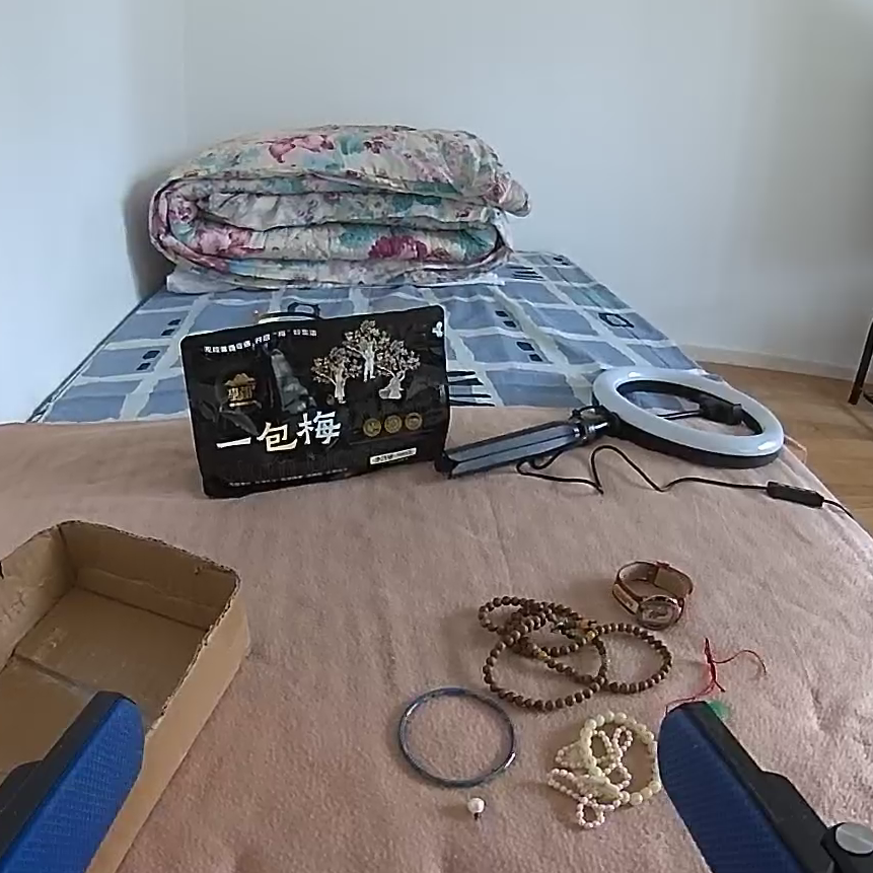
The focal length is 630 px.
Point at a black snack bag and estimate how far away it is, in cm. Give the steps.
Location: (292, 398)
Edges: (191, 416), (447, 372)
Apparent span = √((447 - 191)² + (416 - 372)²) = 260 px
True span ≈ 23.3 cm
Distance = focal length × true span / apparent span = 630 × 23.3 / 260 = 56.5 cm
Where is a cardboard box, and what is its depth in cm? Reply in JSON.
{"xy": [84, 609], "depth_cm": 41.3}
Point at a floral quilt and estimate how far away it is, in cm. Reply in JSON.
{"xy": [354, 207], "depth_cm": 109.6}
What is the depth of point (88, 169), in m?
0.83
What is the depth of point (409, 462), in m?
0.60
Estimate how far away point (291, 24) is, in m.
1.20
